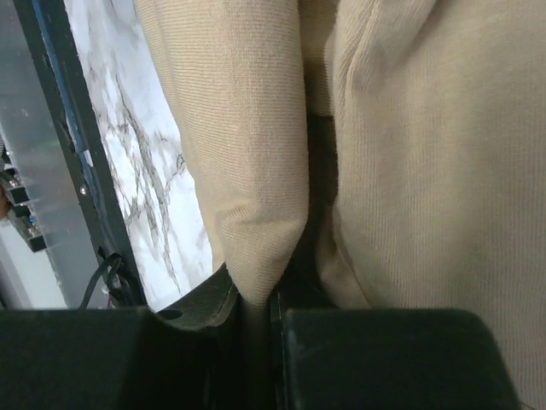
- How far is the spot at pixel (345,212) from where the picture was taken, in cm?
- I'd say 9.5 centimeters.
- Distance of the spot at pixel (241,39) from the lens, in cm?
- 8.4 centimeters, roughly.
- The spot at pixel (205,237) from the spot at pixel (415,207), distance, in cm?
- About 13.8 centimeters.
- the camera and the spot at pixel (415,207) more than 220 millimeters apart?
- nope
